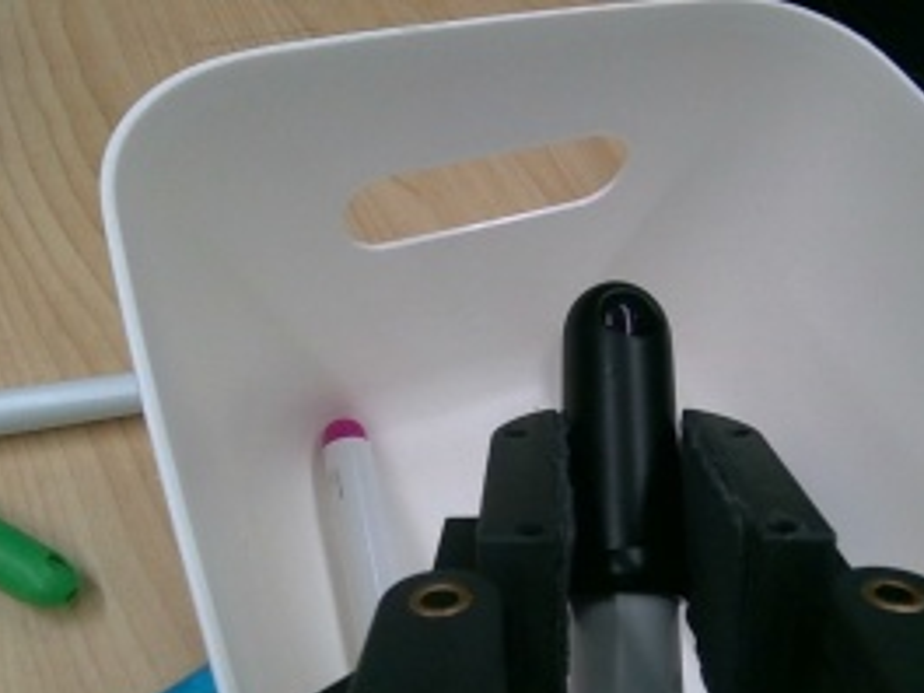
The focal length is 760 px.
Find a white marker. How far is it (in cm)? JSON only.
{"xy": [362, 568], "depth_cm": 24.0}
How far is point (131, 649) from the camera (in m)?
0.225
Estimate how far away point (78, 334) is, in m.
0.271
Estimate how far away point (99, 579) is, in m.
0.232
